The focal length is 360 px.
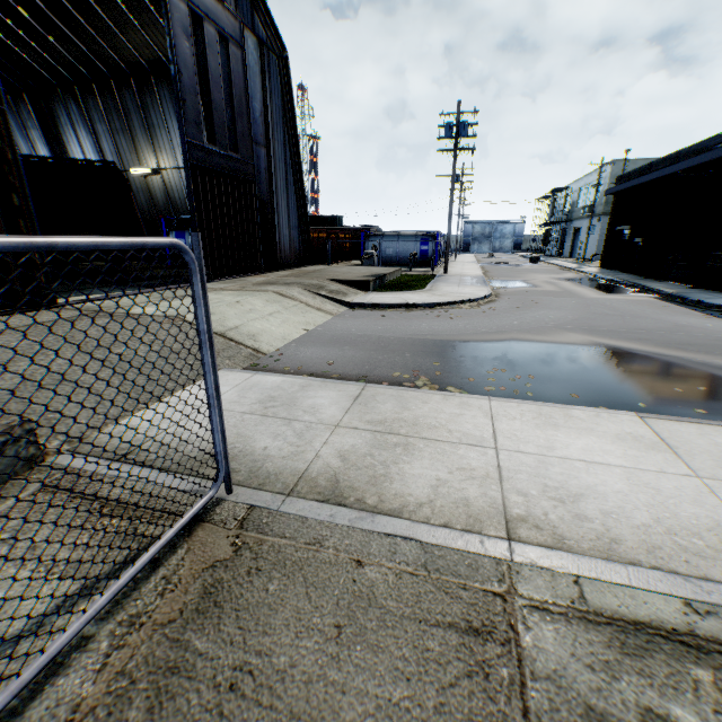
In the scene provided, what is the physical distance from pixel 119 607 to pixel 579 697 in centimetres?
264

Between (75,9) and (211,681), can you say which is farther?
(75,9)

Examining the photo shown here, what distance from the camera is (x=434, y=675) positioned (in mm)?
1903

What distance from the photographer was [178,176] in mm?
23656

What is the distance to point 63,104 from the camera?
2320 centimetres

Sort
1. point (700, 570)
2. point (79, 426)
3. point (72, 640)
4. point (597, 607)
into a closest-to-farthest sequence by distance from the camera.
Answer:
point (72, 640) < point (597, 607) < point (700, 570) < point (79, 426)

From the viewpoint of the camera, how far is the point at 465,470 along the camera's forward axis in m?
3.59

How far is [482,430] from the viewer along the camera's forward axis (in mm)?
4355

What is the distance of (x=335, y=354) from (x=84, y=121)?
28.2 metres

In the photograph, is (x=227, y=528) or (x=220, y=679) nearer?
(x=220, y=679)

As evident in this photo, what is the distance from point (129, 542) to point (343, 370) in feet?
15.0

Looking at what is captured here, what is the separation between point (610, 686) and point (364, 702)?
1.27 meters

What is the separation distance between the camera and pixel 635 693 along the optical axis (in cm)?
183

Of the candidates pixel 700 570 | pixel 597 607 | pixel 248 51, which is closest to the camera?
pixel 597 607

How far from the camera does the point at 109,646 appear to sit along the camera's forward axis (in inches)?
79.8

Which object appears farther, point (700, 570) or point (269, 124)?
point (269, 124)

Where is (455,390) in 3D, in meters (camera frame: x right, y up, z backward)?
(1.56, -0.50, -5.98)

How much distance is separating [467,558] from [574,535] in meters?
0.92

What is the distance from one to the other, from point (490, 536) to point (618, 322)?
36.8ft

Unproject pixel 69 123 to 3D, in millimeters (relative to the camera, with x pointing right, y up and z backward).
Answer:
(-19299, 15716, -23891)

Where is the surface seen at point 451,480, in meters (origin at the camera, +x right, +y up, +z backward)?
(0.87, -1.14, -3.45)

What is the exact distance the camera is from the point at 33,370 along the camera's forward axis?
509cm

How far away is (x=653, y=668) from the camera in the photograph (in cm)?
194
